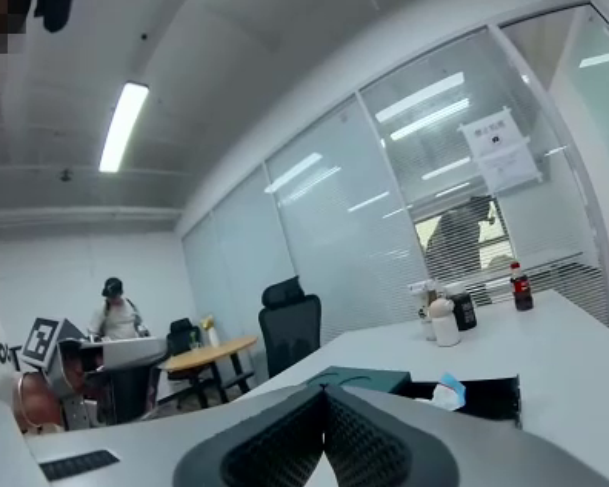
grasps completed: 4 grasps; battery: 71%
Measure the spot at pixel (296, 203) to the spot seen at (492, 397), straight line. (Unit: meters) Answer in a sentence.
The spot at pixel (296, 203) and the spot seen at (492, 397) sit about 1.93 metres from each other.
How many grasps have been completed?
4 grasps have been completed.
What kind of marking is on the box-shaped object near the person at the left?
A black and white square marker
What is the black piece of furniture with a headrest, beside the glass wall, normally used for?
It is normally used for sitting on at a desk.
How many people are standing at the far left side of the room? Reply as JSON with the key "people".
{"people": 1}
